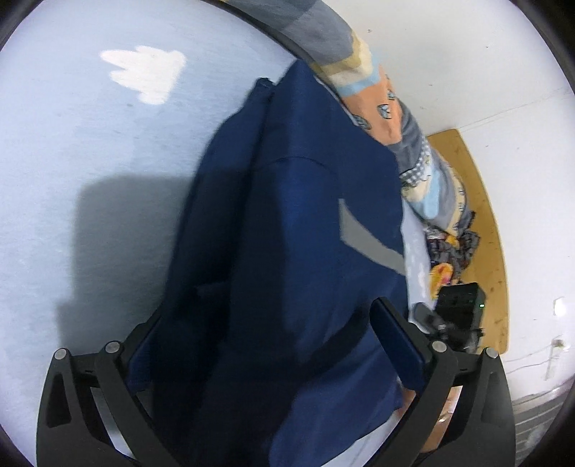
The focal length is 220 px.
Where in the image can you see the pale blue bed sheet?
[90,161]

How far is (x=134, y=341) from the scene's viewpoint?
0.067 meters

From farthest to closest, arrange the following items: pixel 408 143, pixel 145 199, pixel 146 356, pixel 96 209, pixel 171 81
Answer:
pixel 408 143
pixel 171 81
pixel 145 199
pixel 96 209
pixel 146 356

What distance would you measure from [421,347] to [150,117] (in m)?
0.199

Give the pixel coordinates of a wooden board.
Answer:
(484, 215)

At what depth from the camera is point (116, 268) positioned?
91mm

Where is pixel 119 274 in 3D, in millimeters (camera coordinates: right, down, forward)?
(-81, 20, 91)

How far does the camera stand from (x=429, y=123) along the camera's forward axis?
39.11 inches

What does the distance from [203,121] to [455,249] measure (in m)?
1.057

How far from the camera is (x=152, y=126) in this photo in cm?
12.0

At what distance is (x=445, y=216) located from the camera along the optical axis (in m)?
0.704

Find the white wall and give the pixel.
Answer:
[467,54]

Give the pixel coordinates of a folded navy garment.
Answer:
[287, 251]

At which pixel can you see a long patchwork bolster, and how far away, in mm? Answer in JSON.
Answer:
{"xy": [377, 89], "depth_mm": 360}

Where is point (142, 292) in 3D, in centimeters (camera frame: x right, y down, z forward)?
(-7.1, 3.0, 9.9)

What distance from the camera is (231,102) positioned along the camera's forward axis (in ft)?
0.589

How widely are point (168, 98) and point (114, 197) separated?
0.091m

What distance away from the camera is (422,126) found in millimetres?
1026

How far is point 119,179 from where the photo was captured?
0.100m

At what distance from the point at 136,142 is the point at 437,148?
5.016 feet

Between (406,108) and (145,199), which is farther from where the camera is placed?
(406,108)

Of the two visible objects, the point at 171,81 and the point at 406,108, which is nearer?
the point at 171,81
